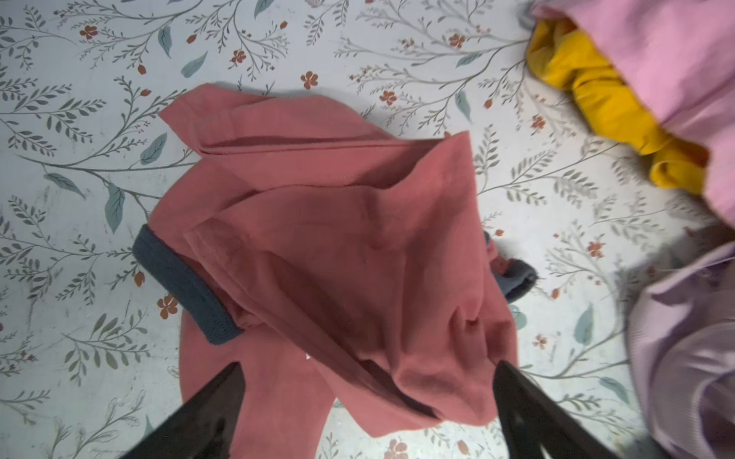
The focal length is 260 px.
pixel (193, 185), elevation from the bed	4.5 cm.
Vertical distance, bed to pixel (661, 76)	4.9 cm.
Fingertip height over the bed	10.5 cm.
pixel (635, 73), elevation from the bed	4.5 cm.
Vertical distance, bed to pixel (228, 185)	4.4 cm.
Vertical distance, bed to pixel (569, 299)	0.0 cm.
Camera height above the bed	20.8 cm.
